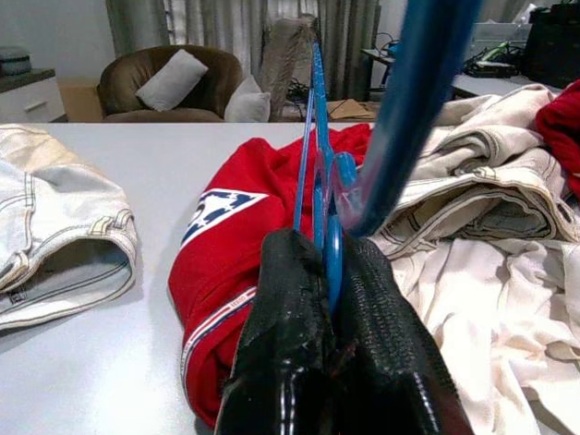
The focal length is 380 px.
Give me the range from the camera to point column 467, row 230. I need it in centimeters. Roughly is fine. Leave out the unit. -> 34
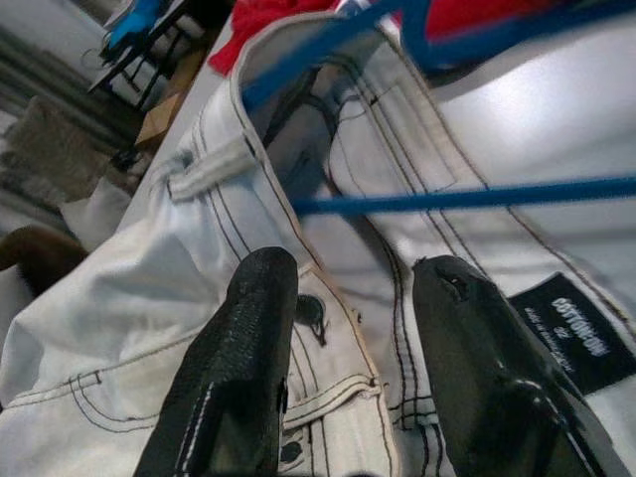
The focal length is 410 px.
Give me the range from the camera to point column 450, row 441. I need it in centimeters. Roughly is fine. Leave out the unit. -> 8
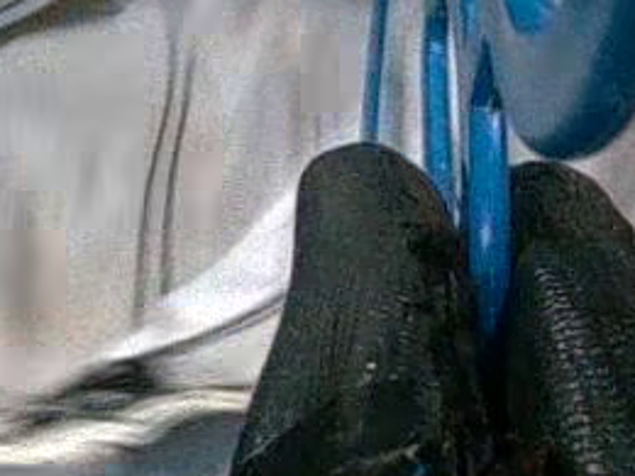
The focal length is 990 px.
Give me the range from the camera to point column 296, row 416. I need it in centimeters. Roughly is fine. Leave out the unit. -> 6
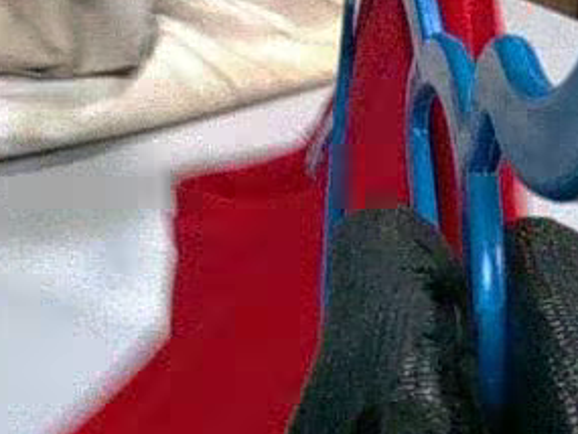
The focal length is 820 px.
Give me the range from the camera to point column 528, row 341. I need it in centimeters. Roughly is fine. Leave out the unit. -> 7
